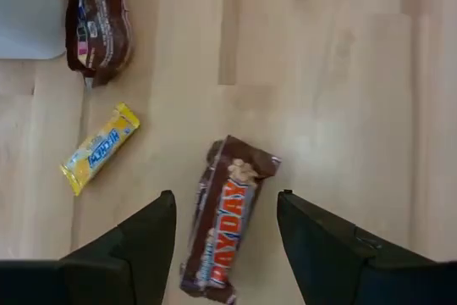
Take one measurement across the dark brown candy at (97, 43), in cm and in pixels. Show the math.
Physical size ≈ 3.9 cm
Edge pixels: (65, 43), (129, 43)
Apparent size = 129 - 65 = 64 px
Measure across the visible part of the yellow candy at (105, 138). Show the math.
Physical size ≈ 6.0 cm
Edge pixels: (69, 180), (131, 111)
Apparent size = √((131 - 69)² + (180 - 111)²) = 93 px
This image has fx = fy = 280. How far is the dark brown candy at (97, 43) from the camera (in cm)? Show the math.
Depth = focal length · physical size / apparent size = 280 · 3.9 / 64 = 17.1 cm
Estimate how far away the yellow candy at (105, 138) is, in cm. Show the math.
Depth = focal length · physical size / apparent size = 280 · 6.0 / 93 = 18.1 cm
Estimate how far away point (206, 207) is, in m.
0.149
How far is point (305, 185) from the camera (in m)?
0.165
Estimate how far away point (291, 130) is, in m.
0.167
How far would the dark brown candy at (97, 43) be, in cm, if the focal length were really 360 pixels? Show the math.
Depth = focal length · physical size / apparent size = 360 · 3.9 / 64 = 21.9 cm
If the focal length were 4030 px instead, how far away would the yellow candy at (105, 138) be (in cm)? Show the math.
Depth = focal length · physical size / apparent size = 4030 · 6.0 / 93 = 260.0 cm
